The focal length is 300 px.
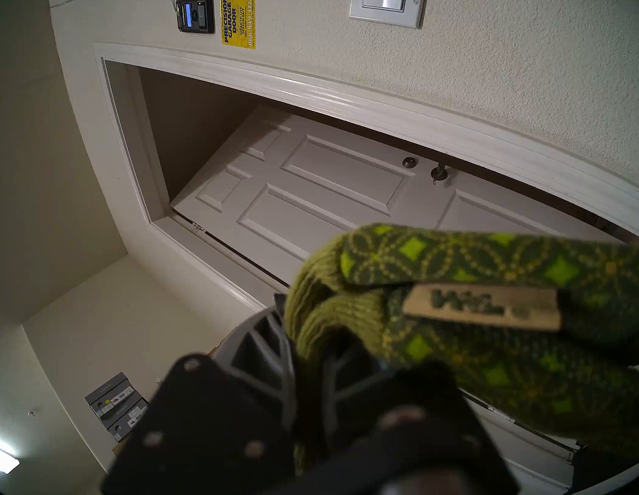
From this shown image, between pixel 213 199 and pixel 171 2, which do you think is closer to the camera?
pixel 171 2

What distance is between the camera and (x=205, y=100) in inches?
54.74

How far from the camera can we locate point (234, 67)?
577mm

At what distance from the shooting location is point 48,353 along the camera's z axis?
4.978 feet

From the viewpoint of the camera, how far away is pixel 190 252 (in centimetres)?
132.9

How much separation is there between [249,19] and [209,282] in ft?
3.608

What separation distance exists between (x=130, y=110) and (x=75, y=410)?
1.558 m

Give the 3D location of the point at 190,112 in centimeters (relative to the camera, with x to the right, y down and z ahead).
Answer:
(-63.8, -66.7, 135.6)

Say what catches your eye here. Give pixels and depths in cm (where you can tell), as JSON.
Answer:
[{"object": "white door", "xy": [322, 189], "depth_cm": 133.5}, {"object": "gloves", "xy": [491, 306]}]

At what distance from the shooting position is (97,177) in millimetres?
1577

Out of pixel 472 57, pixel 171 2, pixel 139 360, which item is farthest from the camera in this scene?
pixel 139 360

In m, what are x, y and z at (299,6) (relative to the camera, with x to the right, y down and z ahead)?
(-0.031, -0.405, 0.436)

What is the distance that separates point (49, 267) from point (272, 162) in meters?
1.597

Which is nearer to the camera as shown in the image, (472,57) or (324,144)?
(472,57)

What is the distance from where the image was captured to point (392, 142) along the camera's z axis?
4.615 feet

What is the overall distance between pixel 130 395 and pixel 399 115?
1.465 meters

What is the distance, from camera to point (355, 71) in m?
0.453

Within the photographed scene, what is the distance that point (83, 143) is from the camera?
1.434 metres
